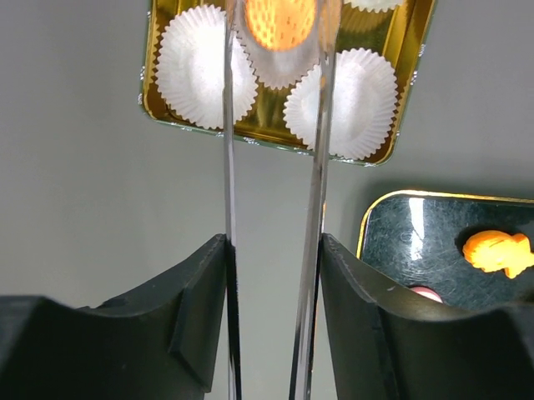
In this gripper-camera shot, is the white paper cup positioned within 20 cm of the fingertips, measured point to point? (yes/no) yes
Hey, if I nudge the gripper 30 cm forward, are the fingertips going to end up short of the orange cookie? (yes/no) no
